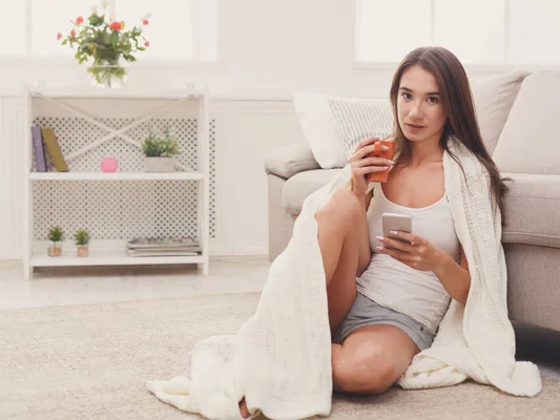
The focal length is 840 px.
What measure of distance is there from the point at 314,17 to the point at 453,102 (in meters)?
2.52

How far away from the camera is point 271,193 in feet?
11.5

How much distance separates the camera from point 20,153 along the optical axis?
4.11 m

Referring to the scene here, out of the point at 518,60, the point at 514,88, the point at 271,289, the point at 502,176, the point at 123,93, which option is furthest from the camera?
the point at 518,60

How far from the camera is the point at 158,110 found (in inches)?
163

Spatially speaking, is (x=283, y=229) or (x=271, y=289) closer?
(x=271, y=289)

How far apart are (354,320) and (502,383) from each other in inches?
14.0

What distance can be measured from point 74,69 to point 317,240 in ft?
9.06

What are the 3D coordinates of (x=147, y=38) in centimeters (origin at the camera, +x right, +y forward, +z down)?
(-69, 441, -90)

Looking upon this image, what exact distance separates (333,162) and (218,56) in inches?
51.0

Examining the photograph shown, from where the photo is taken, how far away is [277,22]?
433 cm

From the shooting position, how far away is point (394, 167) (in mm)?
2080

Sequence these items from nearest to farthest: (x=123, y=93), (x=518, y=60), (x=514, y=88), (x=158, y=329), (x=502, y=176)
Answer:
(x=502, y=176)
(x=158, y=329)
(x=514, y=88)
(x=123, y=93)
(x=518, y=60)

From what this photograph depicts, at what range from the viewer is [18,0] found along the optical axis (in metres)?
4.29

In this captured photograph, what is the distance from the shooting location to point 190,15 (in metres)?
4.46

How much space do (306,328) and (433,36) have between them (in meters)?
3.29

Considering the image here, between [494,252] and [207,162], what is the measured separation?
204cm

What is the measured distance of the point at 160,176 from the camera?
3816 millimetres

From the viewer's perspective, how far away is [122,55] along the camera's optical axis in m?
3.92

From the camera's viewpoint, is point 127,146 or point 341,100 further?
point 127,146

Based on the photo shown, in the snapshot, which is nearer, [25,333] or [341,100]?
[25,333]

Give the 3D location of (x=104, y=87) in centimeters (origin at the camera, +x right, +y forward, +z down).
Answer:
(-79, 378, -55)

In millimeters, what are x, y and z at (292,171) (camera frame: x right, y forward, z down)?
(50, 3327, -151)
